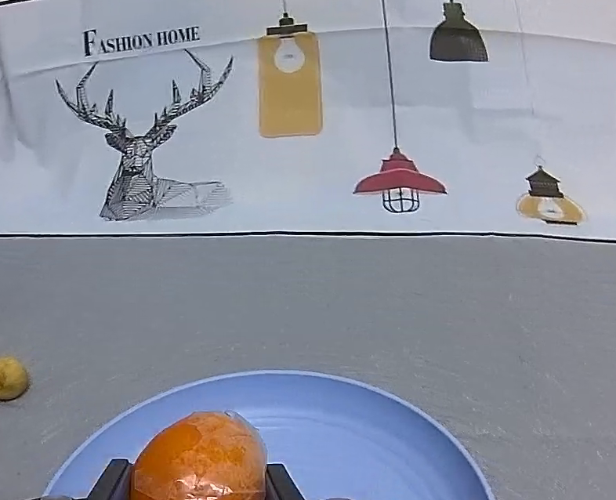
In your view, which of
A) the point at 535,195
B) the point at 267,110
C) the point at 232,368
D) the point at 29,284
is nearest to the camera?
the point at 232,368

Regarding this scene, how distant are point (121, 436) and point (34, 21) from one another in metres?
0.511

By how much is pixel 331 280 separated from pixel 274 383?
136mm

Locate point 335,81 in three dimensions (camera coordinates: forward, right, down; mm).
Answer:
(557, 30, -164)

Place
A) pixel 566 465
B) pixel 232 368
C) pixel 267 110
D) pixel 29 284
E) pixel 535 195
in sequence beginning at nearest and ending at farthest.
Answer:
1. pixel 566 465
2. pixel 232 368
3. pixel 29 284
4. pixel 535 195
5. pixel 267 110

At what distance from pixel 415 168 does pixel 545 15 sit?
22.3cm

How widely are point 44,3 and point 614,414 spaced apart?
0.647 metres

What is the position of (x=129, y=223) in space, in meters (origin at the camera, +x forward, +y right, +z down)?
(0.510, -0.157, -0.025)

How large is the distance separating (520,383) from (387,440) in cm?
10.0

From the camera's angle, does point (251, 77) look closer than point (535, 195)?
No

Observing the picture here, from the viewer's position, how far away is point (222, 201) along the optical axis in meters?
0.528

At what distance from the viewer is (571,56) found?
20.83 inches

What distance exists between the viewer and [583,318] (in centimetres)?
37.0

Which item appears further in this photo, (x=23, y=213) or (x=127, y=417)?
(x=23, y=213)

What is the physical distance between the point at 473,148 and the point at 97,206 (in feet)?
1.174

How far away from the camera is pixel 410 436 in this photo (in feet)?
0.882

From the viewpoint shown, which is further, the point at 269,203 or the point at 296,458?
the point at 269,203

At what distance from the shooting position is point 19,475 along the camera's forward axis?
0.268m

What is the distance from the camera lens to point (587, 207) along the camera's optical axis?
1.612 ft

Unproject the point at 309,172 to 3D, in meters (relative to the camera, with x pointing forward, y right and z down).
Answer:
(0.538, 0.003, -0.070)

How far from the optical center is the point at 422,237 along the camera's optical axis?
467 millimetres

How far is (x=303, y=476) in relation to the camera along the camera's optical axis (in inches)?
10.39

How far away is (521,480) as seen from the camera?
0.262 metres
